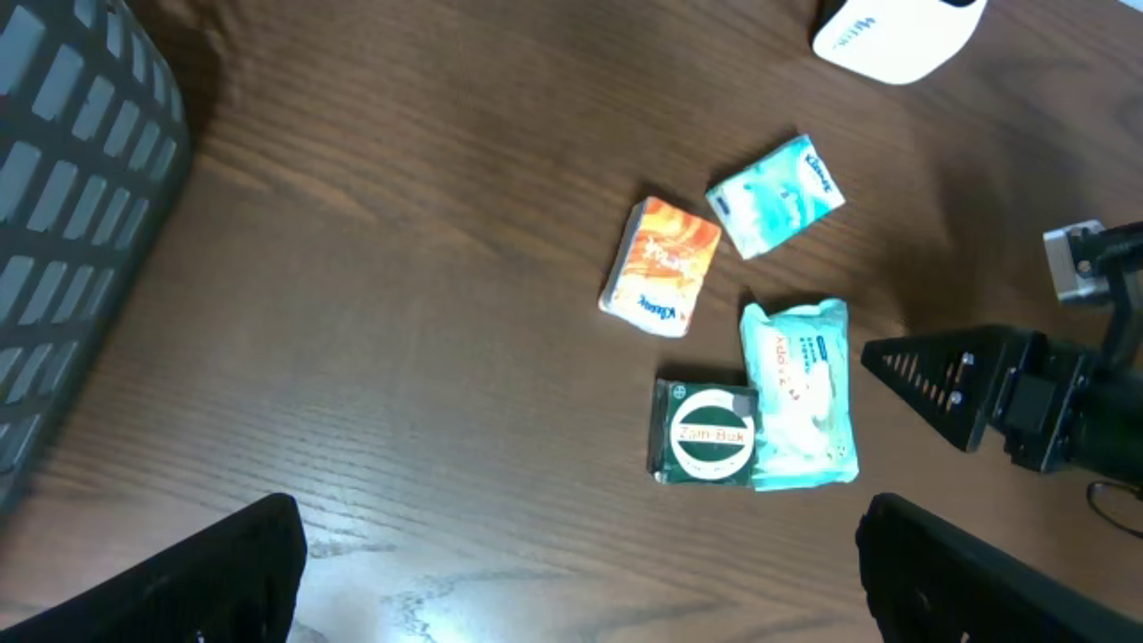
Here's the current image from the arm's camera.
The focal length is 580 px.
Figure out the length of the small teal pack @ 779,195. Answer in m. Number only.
0.076

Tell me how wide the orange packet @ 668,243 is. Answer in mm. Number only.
55

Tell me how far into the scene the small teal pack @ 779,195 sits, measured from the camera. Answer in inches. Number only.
14.5

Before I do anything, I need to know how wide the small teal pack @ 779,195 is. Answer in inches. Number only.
2.1

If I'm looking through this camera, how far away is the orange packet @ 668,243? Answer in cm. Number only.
35.1

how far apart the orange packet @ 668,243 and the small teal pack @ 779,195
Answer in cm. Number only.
8.2

